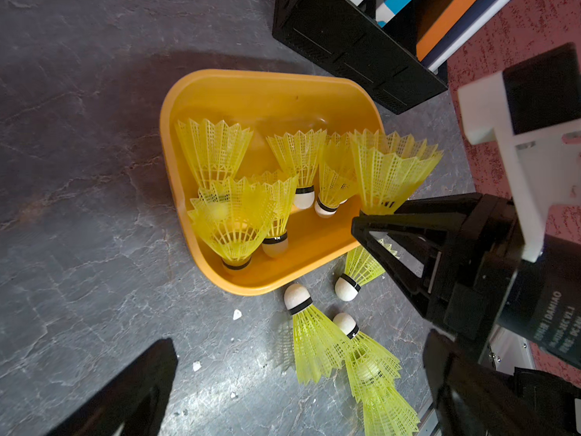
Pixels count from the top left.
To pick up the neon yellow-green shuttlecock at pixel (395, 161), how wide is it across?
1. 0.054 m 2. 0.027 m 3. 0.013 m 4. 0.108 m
1.
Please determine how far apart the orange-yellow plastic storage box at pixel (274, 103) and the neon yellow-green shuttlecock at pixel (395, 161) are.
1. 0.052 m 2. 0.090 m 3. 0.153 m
3.
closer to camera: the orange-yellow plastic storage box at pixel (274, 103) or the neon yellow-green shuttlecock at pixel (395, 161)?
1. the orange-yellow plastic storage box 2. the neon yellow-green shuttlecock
2.
